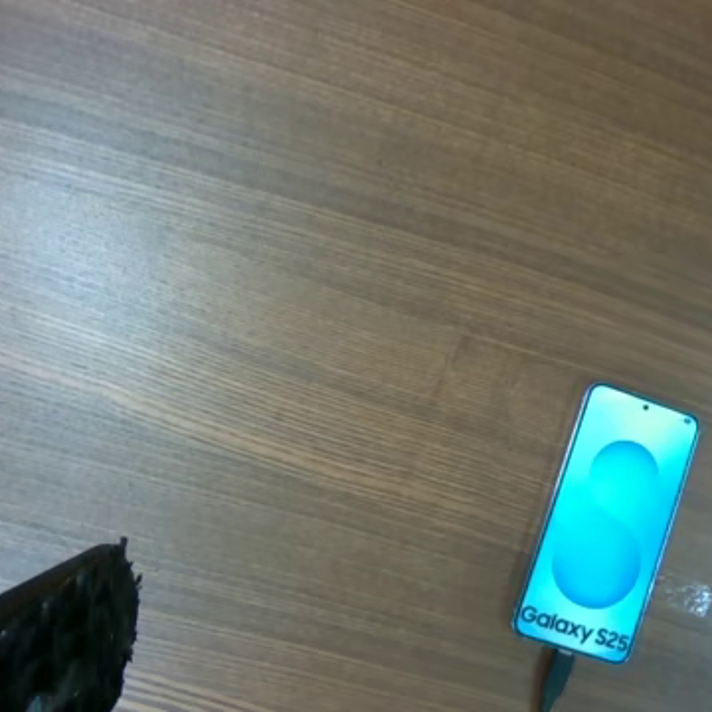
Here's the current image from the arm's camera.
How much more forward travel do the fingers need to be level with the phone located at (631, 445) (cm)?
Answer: 23.3 cm
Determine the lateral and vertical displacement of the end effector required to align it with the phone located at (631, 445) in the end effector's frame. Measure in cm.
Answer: 10.5 cm right, 13.2 cm down
